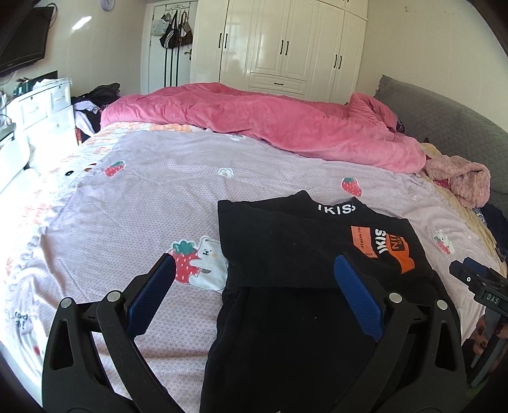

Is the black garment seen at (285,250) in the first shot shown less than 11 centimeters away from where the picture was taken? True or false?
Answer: False
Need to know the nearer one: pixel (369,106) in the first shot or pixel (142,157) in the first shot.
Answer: Pixel (142,157) in the first shot
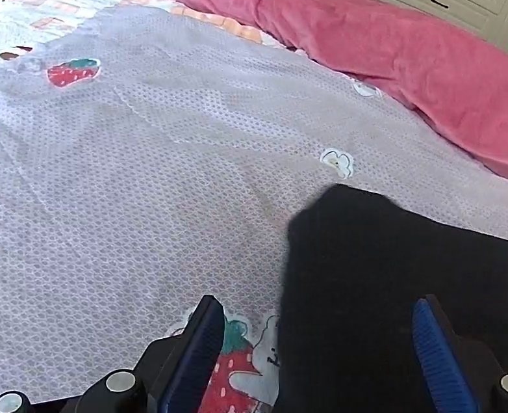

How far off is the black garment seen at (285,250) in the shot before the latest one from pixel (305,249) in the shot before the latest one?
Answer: 3.0 centimeters
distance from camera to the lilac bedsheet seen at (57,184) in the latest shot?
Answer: 24.6 centimeters
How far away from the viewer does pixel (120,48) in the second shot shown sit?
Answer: 42.0 centimeters
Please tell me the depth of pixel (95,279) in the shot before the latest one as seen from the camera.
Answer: 18.1 centimeters
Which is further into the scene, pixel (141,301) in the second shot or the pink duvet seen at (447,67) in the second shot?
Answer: The pink duvet seen at (447,67) in the second shot
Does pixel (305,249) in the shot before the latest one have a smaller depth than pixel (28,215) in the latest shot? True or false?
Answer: False
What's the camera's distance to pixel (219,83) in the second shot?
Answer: 40.4 centimeters
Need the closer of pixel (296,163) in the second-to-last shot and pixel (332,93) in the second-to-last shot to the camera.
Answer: Pixel (296,163) in the second-to-last shot
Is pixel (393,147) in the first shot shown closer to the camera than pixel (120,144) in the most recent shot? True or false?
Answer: False
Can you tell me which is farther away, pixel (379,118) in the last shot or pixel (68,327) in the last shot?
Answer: Pixel (379,118) in the last shot
